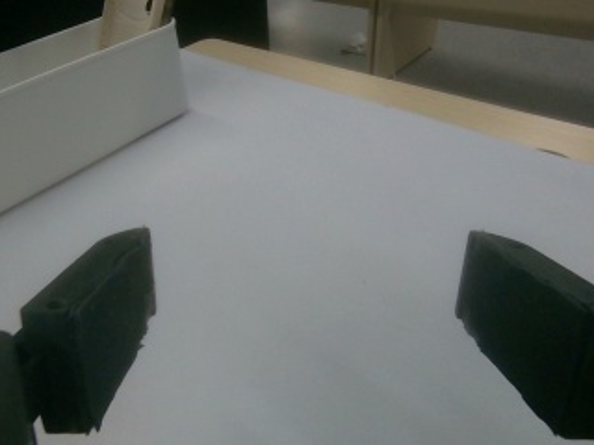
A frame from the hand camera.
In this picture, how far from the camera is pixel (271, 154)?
0.369 meters.
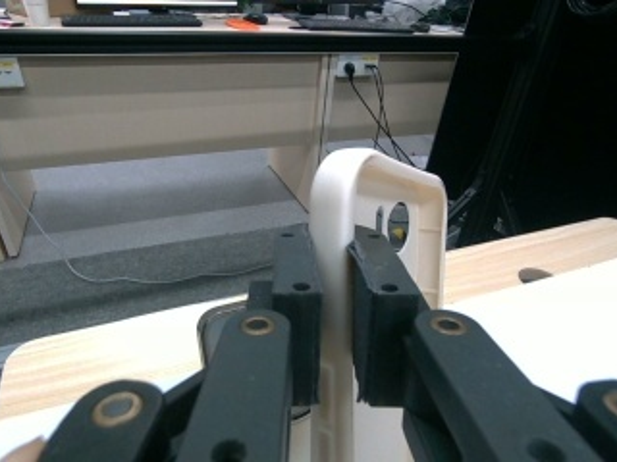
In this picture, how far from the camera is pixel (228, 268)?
1.526 meters.
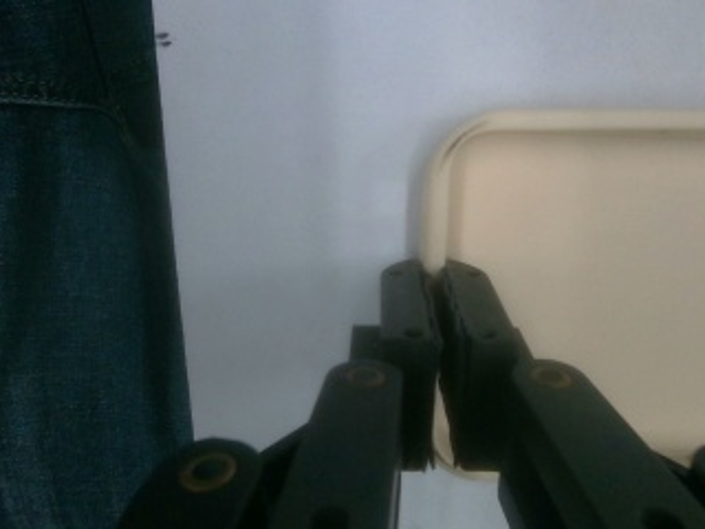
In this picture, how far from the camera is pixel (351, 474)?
0.052 meters.
